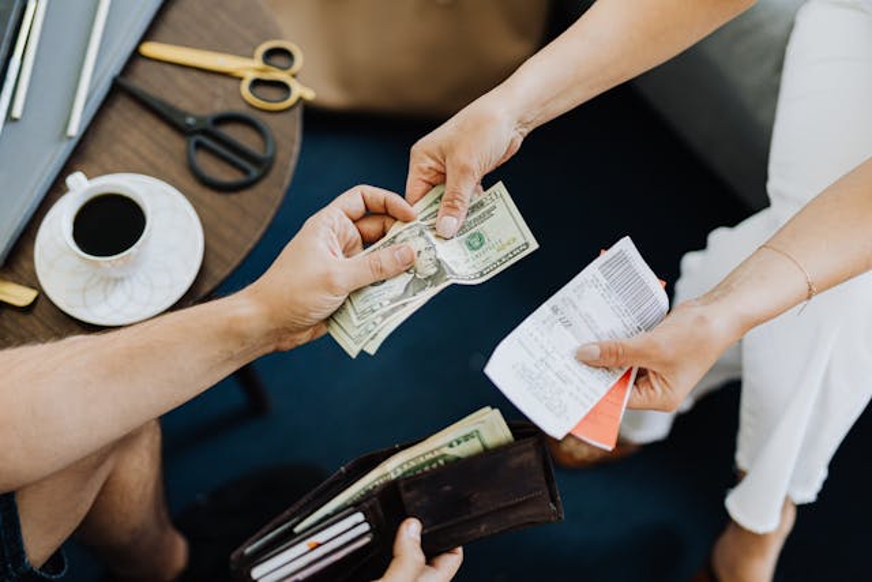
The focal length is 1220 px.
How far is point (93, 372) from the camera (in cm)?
88.5
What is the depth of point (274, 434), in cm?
131.1
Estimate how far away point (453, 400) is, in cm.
133.4
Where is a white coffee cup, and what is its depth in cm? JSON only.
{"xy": [90, 192], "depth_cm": 90.4}
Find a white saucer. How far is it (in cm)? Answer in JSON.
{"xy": [149, 274], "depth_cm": 93.5}
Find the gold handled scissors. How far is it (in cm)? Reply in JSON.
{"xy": [248, 70], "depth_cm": 100.2}
